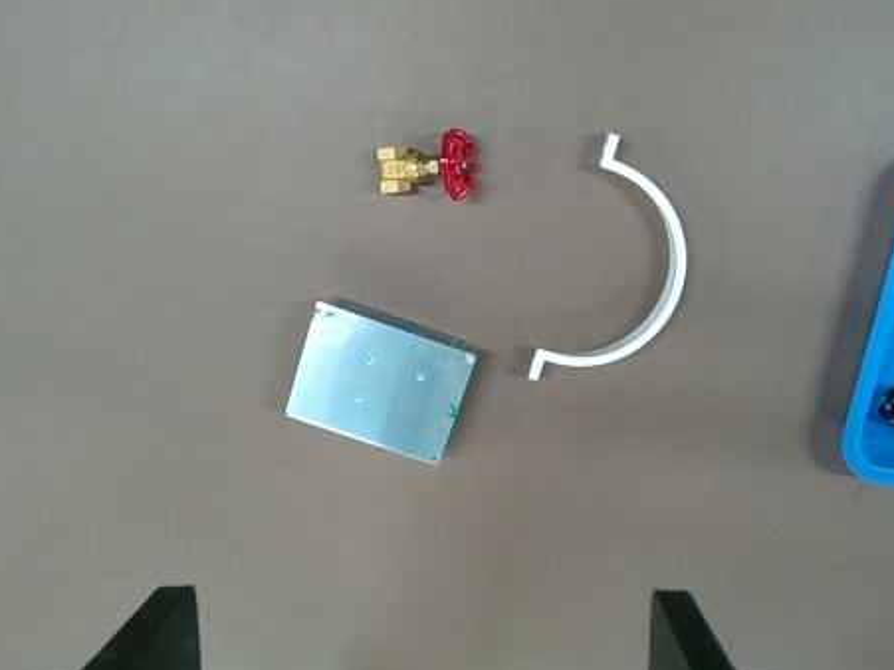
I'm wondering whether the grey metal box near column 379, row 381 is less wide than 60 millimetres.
No.
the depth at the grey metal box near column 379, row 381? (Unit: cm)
60.3 centimetres.
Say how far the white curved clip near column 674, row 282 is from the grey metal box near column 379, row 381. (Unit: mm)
240 millimetres.
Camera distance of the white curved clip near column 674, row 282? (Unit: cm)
58.8 centimetres.
